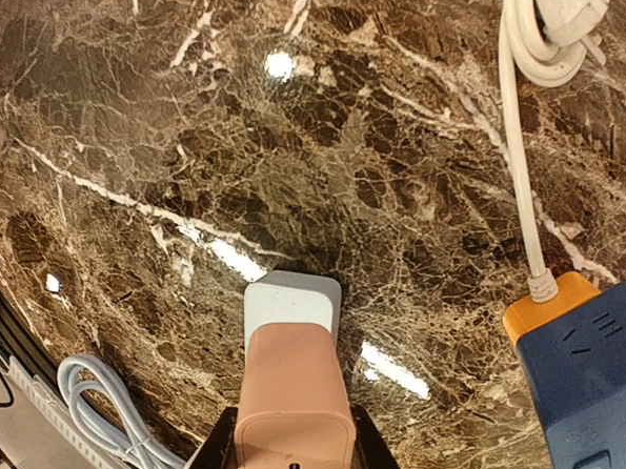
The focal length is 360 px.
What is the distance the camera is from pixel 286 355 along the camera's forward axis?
0.303 feet

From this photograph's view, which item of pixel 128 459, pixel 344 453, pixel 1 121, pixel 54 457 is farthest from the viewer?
pixel 54 457

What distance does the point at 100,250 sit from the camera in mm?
228

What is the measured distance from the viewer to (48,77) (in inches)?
8.46

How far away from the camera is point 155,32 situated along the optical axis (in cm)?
18.3

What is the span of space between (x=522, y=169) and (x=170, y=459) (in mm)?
300

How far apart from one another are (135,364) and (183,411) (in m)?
0.052

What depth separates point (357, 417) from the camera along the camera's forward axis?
0.277 feet

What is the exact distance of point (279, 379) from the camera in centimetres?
8.2

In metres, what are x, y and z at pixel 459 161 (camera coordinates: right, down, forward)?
(0.068, -0.034, 0.156)

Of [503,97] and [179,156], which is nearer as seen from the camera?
[503,97]

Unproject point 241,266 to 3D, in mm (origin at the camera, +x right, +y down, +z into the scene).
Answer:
(-40, 18, 198)

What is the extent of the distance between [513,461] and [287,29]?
0.287 meters

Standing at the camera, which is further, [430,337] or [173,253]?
[173,253]

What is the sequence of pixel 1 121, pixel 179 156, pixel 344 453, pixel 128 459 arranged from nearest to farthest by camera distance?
1. pixel 344 453
2. pixel 179 156
3. pixel 128 459
4. pixel 1 121

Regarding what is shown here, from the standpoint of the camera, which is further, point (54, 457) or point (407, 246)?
point (54, 457)

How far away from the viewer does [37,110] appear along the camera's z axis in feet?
0.738

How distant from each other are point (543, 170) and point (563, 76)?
46mm

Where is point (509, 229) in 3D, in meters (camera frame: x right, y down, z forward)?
(0.094, -0.003, 0.155)

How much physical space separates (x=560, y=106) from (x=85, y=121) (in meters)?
0.287

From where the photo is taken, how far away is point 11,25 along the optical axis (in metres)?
0.221

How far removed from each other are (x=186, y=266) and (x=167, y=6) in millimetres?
162

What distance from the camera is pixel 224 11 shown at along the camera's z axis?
0.170m
